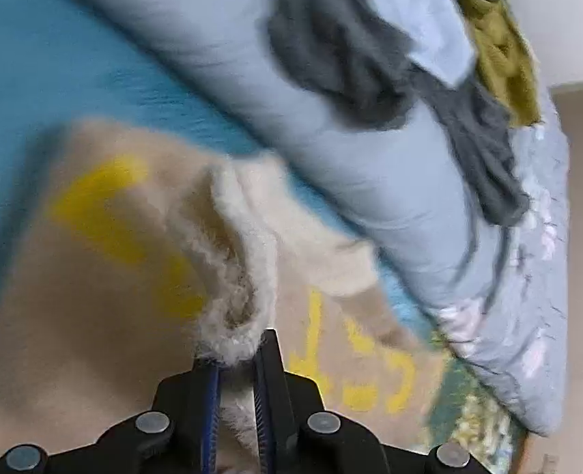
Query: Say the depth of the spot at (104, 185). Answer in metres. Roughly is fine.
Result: Maybe 0.18 metres.
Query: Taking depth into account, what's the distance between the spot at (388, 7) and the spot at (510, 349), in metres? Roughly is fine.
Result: ~0.52 metres
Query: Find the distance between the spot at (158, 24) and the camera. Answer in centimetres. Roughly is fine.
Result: That's 19 centimetres.
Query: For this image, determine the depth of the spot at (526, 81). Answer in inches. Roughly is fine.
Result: It's about 24 inches away.
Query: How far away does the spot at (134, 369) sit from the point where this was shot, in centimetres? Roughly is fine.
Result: About 19 centimetres.
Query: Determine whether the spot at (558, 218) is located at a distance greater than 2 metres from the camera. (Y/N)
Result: N
